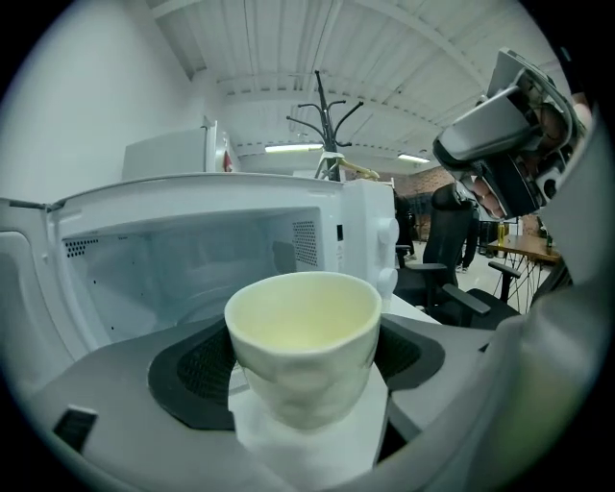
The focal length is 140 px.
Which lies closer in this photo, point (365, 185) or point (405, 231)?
point (365, 185)

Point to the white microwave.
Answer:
[241, 251]

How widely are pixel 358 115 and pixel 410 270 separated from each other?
2.995 metres

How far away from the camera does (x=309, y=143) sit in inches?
100.24

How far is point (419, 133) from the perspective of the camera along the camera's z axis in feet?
7.804

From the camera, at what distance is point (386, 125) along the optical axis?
2341 mm

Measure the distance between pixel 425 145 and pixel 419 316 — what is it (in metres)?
4.994

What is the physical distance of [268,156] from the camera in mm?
3299

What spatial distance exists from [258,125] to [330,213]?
3177 millimetres

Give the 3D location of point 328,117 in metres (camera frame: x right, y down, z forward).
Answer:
(0.121, -0.642, 0.601)

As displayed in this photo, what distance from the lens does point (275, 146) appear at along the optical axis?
2464 mm

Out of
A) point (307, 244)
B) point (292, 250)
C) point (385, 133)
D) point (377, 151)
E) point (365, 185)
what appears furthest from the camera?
point (377, 151)

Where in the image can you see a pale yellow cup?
[305,347]

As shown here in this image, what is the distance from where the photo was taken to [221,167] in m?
0.661

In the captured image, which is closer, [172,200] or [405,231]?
[172,200]

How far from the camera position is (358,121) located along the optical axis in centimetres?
232.3

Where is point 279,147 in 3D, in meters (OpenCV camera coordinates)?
(-0.493, -1.852, 2.497)

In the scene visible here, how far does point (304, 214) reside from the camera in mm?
206

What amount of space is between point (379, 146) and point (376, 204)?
457.4cm
